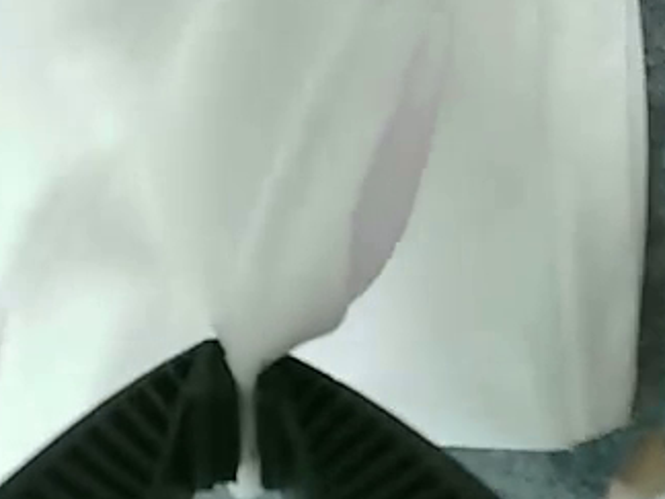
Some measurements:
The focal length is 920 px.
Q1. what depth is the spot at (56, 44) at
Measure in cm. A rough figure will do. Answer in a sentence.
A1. The z-distance from the camera to the spot at (56, 44) is 20 centimetres.

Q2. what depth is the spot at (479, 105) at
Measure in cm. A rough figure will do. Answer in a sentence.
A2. The z-distance from the camera to the spot at (479, 105) is 21 centimetres.

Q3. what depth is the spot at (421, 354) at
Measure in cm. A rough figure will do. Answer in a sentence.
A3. The z-distance from the camera to the spot at (421, 354) is 23 centimetres.

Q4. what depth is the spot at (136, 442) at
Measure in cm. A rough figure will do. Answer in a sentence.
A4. The z-distance from the camera to the spot at (136, 442) is 11 centimetres.

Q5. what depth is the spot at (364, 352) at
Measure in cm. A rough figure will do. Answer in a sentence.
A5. The z-distance from the camera to the spot at (364, 352) is 23 centimetres.

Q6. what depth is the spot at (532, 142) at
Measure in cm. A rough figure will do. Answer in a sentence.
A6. The z-distance from the camera to the spot at (532, 142) is 21 centimetres.

